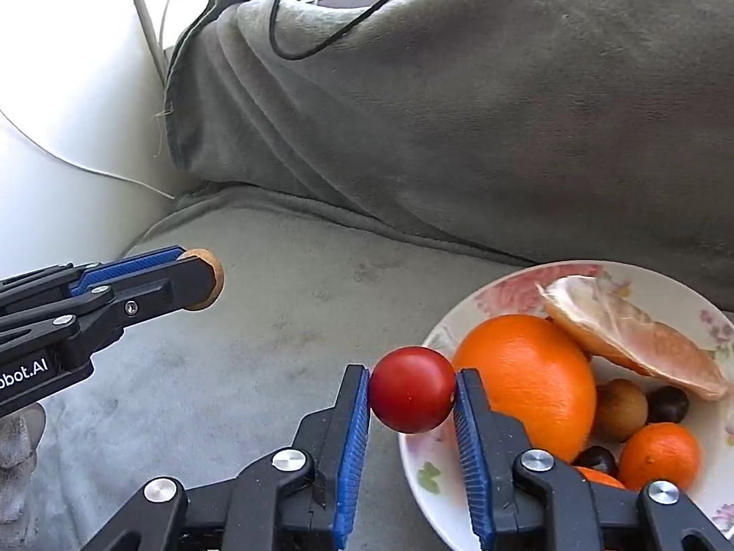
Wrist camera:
the red cherry tomato grip opening ... 0.023 m
the flowered plate depth from viewpoint ... 0.143 m
the peeled citrus segment at x=601, y=320 distance from lens ... 0.154 m
Distance (the peeled citrus segment at x=601, y=320, the red cherry tomato at x=413, y=379) ... 0.088 m
